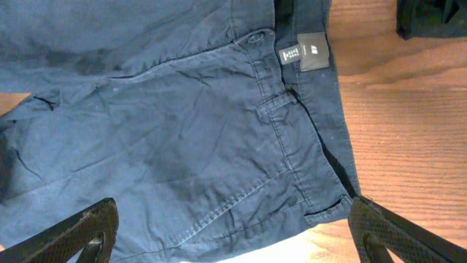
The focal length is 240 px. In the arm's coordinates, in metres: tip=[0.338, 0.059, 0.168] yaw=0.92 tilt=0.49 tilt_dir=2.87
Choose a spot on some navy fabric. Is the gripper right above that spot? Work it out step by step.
Navy fabric: pixel (168, 123)
Spot straight below the gripper: (262, 165)
Gap right in the image ≈ -0.116 m
Gap up in the image ≈ 0.049 m
Image right, in the arm's axes = (cos(yaw), sin(yaw)) = (cos(0.92), sin(0.92)) = (0.606, 0.796)
Image up, in the arm's axes = (-sin(yaw), cos(yaw)) = (-0.796, 0.606)
Move = gap right × image right + gap up × image up = -0.116 × (0.606, 0.796) + 0.049 × (-0.796, 0.606) = (-0.109, -0.063) m
Target = tip + move = (0.338, 0.059) + (-0.109, -0.063) = (0.229, -0.004) m
Length of the move = √((-0.109)² + (-0.063)²) = 0.126 m
Lined up (within 0.02 m)? 0.126 ≥ 0.02, so no
